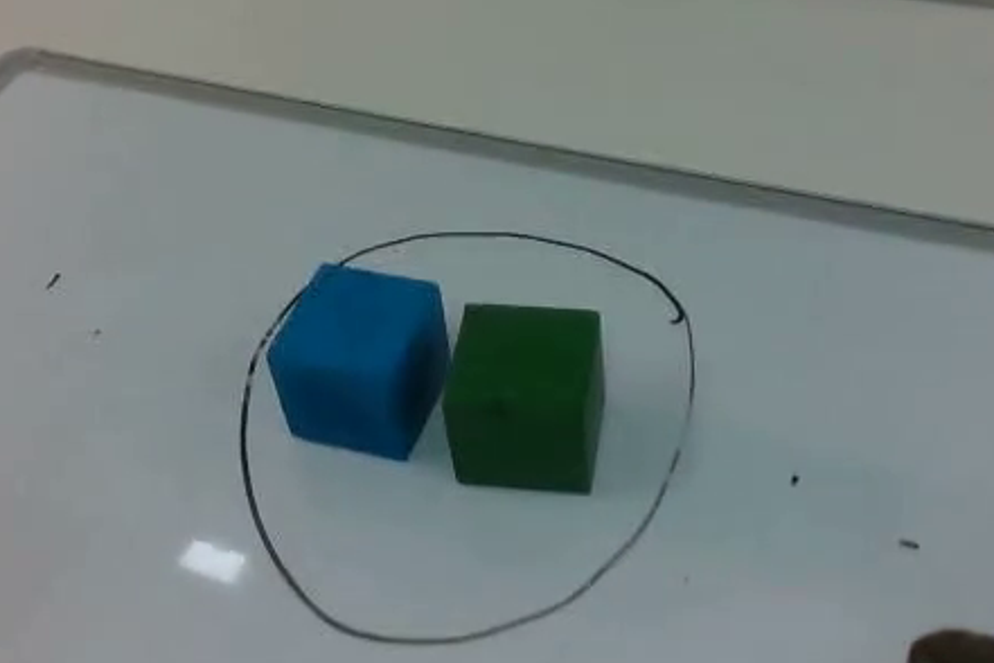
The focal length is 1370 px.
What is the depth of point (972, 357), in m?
0.528
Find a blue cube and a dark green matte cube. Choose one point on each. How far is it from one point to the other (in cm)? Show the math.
Blue cube: pixel (359, 350), depth ≈ 49.1 cm
Dark green matte cube: pixel (524, 382), depth ≈ 47.2 cm
Difference in the image plane ≈ 5.9 cm
Depth difference = 49.1 - 47.2 = 1.9 cm
Distance = sqrt(difference in the image plane^2 + depth difference^2) = sqrt(5.9^2 + 1.9^2) = 6.2 cm
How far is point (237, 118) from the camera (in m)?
0.681
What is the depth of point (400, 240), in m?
0.607
